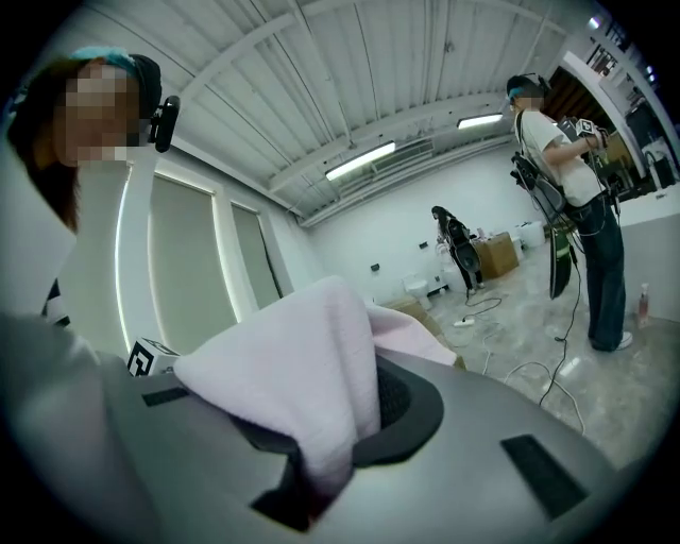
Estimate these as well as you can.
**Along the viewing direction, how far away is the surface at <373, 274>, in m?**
The surface at <373, 274> sits about 3.35 m away.

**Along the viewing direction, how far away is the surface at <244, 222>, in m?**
The surface at <244, 222> sits about 2.10 m away.

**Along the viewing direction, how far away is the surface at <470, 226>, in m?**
The surface at <470, 226> sits about 2.77 m away.

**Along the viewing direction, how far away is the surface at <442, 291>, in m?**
The surface at <442, 291> sits about 2.87 m away.

